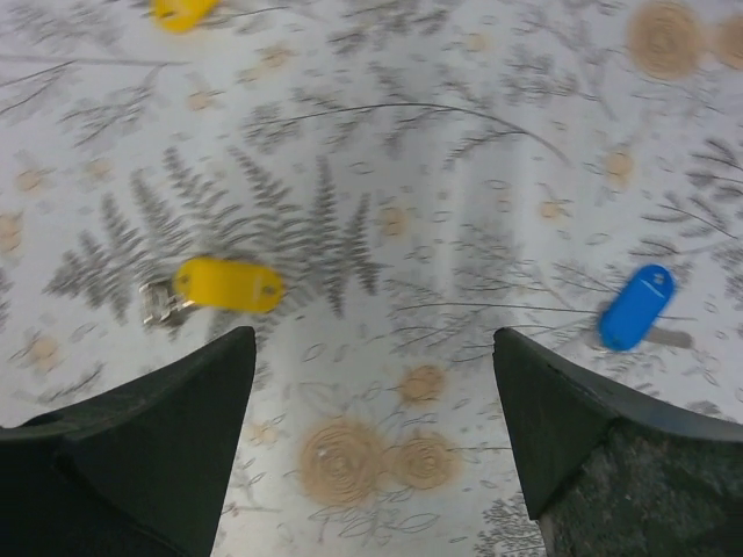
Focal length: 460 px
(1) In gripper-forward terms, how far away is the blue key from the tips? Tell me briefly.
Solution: 52 mm more.
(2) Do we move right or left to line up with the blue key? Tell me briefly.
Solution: Right, that's it.
